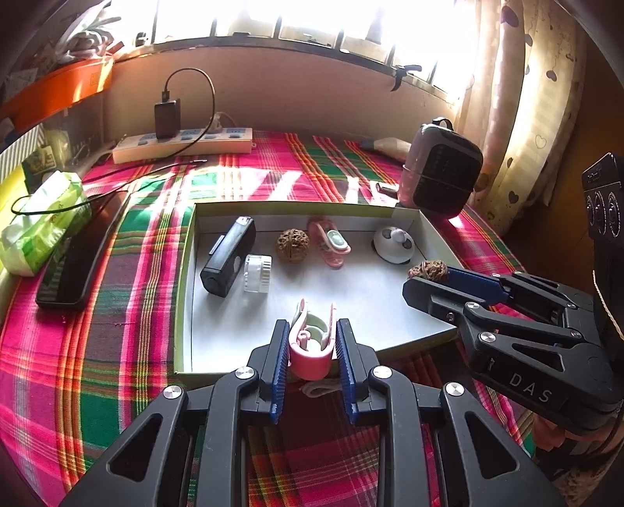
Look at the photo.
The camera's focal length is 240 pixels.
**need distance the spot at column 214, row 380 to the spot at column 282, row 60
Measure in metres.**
~0.558 m.

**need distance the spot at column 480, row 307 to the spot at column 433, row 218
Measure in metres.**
~0.268 m.

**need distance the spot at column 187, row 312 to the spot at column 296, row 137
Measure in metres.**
~0.443 m.

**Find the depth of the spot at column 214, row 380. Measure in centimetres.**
~10.6 cm.

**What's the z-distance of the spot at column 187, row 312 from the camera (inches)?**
~5.5 in.

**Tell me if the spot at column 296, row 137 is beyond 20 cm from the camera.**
Yep.

